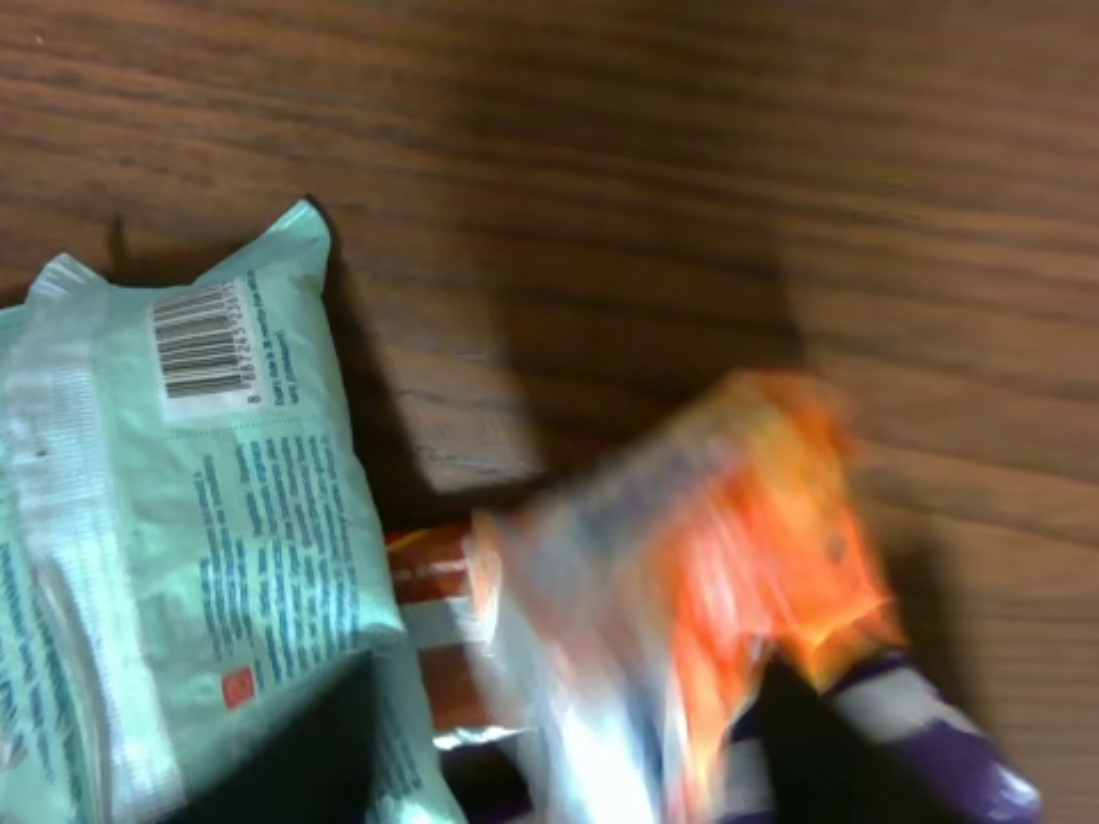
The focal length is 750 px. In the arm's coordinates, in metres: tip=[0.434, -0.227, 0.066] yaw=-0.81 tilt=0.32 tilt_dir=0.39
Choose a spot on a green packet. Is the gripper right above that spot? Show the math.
Green packet: pixel (104, 431)
Spot straight below the gripper: (522, 520)
Offset right in the picture ≈ -0.066 m
Offset up in the picture ≈ 0.028 m
Picture right, in the arm's axes = (cos(yaw), sin(yaw)) = (cos(-0.81), sin(-0.81)) = (0.689, -0.724)
Picture up, in the arm's axes = (-sin(yaw), cos(yaw)) = (0.724, 0.689)
Move = offset right · picture right + offset up · picture up = -0.066 · (0.689, -0.724) + 0.028 · (0.724, 0.689) = (-0.025, 0.067) m
Goal = tip + move = (0.434, -0.227) + (-0.025, 0.067) = (0.409, -0.160) m
Distance to move = √((-0.025)² + 0.067²) = 0.072 m
Lined up (within 0.02 m)? 0.072 ≥ 0.02, so no
